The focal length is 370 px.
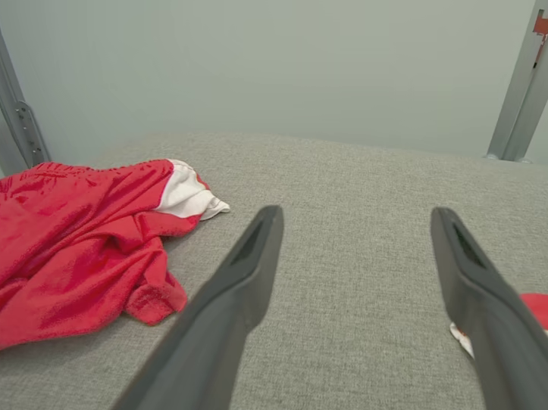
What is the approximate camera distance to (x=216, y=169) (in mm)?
357

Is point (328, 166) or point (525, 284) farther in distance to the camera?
point (328, 166)

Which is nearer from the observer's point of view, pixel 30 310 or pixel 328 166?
pixel 30 310

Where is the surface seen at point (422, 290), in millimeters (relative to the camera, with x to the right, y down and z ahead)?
(92, 54, 221)

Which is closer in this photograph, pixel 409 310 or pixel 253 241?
pixel 253 241

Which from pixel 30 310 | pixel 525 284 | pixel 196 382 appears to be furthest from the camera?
pixel 525 284

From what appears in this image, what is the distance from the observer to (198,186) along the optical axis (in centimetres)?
29.8

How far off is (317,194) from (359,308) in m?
0.122

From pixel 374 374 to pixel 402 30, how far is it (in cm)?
57.2

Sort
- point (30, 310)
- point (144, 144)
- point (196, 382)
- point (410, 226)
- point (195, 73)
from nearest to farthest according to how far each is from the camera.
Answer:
1. point (196, 382)
2. point (30, 310)
3. point (410, 226)
4. point (144, 144)
5. point (195, 73)

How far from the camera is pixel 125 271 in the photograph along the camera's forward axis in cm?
22.6

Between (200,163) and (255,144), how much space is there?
0.069m

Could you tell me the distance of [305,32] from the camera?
62.7 cm

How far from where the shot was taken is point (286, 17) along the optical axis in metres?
0.622

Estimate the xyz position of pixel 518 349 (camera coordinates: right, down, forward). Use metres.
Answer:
(0.042, 0.026, 0.058)

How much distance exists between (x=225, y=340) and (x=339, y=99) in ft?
2.142

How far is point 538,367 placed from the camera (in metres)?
0.055

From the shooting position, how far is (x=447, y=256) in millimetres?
81

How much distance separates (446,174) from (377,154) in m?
0.077

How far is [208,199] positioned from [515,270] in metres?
0.223

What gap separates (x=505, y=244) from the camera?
0.249 metres

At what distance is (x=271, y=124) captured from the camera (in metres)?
0.738

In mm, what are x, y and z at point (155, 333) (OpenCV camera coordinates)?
(-63, 70, 215)
